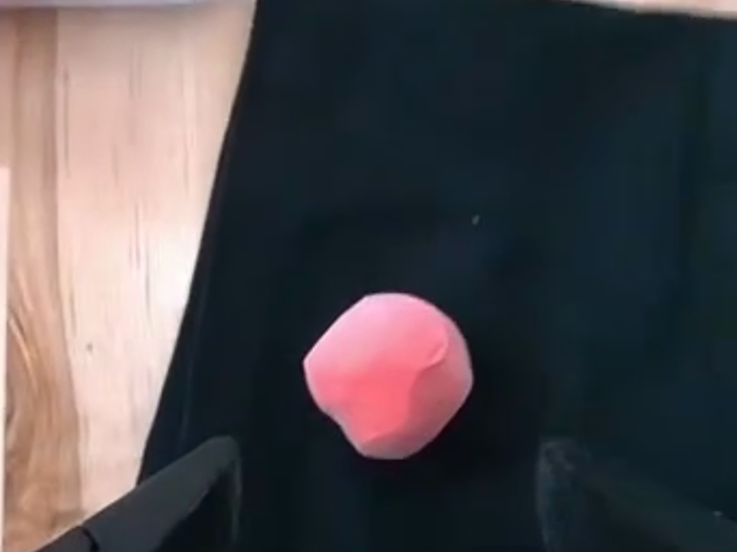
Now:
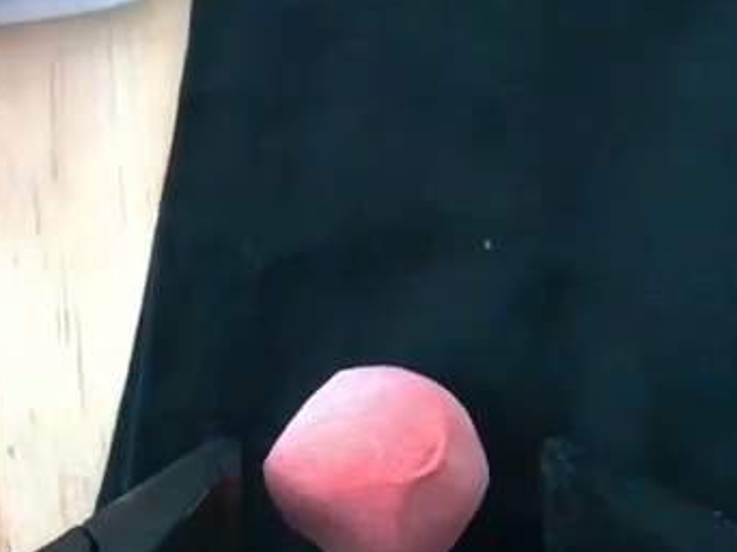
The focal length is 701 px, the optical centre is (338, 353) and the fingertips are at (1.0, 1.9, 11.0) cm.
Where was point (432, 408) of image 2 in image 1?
[435, 324]
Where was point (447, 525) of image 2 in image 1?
[443, 405]
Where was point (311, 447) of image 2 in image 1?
[341, 348]
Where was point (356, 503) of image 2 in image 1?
[378, 392]
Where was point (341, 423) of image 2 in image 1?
[369, 334]
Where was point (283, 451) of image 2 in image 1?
[319, 352]
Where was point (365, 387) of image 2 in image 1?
[385, 306]
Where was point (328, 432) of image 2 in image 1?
[360, 340]
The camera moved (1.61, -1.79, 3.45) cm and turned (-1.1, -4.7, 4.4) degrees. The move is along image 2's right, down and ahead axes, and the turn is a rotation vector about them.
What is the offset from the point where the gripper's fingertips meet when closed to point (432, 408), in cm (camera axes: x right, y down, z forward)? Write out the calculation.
In image 1: (435, 324)
Lens distortion: small
With the camera's turn undone = (435, 324) rotated by (1.1, 4.7, -4.4) degrees = (491, 300)
Shift in y = 300 - 408 = -108 px
Pixels from centre = 300 - 353 = -53 px
Depth = (focal length * move down - pixels from centre * move ahead) / shift = (701 * (-1.79) - (-53) * 3.45) / (-108) = (-1254.79 - (-182.85)) / (-108) = -1071.94 / (-108) = 9.9 cm
Right of the camera = (x - centre x) * depth / focal length = (432 - 338) * 9.9 / 701 = 1.3 cm
Down from the camera = (y - centre y) * depth / focal length = (408 - 353) * 9.9 / 701 = 0.8 cm
From the fingertips = (right, down, depth) - fingertips = (1.3, 0.8, 9.9) - (1.0, 1.9, 11.0) = (0.3, -1.1, -1.1) cm
Would the fingertips close on that exact spot? maybe
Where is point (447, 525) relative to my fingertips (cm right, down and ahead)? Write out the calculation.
In image 1: (443, 405)
Lens distortion: small
With the camera's turn undone = (443, 405) rotated by (1.1, 4.7, -4.4) degrees = (506, 382)
Shift in y = 382 - 525 = -143 px
Pixels from centre = 382 - 353 = 29 px
Depth = (focal length * move down - pixels from centre * move ahead) / shift = (701 * (-1.79) - 29 * 3.45) / (-143) = (-1254.79 - 100.05) / (-143) = -1354.84 / (-143) = 9.5 cm
Right of the camera = (x - centre x) * depth / focal length = (447 - 338) * 9.5 / 701 = 1.5 cm
Down from the camera = (y - centre y) * depth / focal length = (525 - 353) * 9.5 / 701 = 2.3 cm
From the fingertips = (right, down, depth) - fingertips = (1.5, 2.3, 9.5) - (1.0, 1.9, 11.0) = (0.5, 0.4, -1.5) cm
Would the fingertips close on that exact spot? yes
